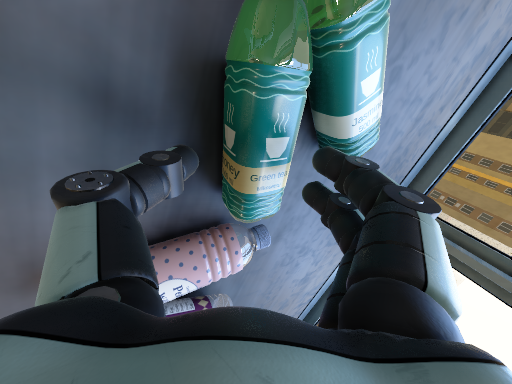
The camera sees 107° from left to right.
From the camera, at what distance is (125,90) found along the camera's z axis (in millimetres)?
140

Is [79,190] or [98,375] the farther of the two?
[79,190]

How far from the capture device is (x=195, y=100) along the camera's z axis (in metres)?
0.164

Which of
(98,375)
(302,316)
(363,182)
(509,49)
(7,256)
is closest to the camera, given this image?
(98,375)

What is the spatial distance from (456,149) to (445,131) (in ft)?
0.149

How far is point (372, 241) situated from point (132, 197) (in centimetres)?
10.5

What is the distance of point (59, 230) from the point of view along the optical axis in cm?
6.4

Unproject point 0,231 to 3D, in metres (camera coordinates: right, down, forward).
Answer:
(-0.202, 0.031, 0.151)

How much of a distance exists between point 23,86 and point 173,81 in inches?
3.45

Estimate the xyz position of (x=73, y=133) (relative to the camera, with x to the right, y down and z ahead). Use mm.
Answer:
(-134, -43, 140)

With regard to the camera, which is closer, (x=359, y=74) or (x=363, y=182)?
(x=363, y=182)

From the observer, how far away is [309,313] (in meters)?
0.670

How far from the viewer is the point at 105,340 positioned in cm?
3.1

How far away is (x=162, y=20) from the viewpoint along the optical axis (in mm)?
130

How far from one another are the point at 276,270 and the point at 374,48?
1.237 ft

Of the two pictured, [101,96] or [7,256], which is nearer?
[101,96]

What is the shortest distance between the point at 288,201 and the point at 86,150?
0.239 m

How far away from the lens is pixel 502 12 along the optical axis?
0.945 ft

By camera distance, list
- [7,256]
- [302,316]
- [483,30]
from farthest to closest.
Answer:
[302,316], [483,30], [7,256]

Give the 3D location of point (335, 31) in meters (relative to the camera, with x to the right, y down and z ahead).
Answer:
(0.057, -0.114, 0.136)

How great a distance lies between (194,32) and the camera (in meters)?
0.140

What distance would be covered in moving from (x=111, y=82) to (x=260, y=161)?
0.120 metres

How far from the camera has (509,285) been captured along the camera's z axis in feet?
1.030
